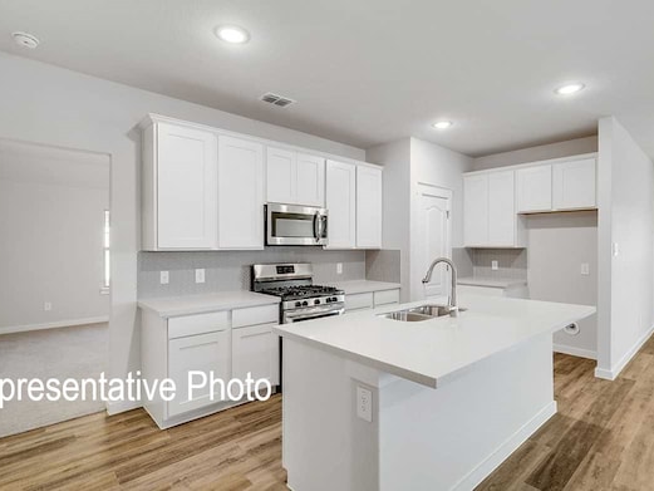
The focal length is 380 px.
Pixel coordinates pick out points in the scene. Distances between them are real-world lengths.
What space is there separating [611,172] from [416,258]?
2.17 meters

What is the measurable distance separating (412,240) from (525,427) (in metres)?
2.37

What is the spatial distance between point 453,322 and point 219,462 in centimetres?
169

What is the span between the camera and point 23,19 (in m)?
2.35

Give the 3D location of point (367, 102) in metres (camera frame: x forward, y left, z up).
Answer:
(3.50, -0.37, 1.31)

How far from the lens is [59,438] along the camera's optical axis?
2.81m

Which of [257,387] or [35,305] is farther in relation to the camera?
[35,305]

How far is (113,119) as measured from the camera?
10.5 feet

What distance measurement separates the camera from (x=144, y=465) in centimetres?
244

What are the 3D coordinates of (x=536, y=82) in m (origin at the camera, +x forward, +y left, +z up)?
(2.98, -1.68, 1.31)

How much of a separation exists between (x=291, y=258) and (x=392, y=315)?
1979 millimetres

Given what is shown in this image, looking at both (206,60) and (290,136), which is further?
(290,136)

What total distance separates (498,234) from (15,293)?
7.32 meters

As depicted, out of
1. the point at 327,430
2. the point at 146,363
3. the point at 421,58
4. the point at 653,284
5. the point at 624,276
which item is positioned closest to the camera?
the point at 327,430

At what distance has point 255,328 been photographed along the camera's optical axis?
10.8ft

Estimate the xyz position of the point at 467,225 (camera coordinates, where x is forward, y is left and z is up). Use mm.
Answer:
(5308, -1989, 285)

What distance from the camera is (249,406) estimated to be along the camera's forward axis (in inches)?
129

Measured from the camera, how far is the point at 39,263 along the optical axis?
656 cm

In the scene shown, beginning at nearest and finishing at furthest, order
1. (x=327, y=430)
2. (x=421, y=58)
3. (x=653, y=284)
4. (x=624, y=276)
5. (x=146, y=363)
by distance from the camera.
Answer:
(x=327, y=430) → (x=421, y=58) → (x=146, y=363) → (x=624, y=276) → (x=653, y=284)

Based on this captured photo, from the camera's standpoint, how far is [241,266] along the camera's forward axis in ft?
12.8

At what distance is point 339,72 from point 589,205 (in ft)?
10.5

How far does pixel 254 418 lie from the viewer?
3029 mm

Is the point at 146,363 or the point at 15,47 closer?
the point at 15,47
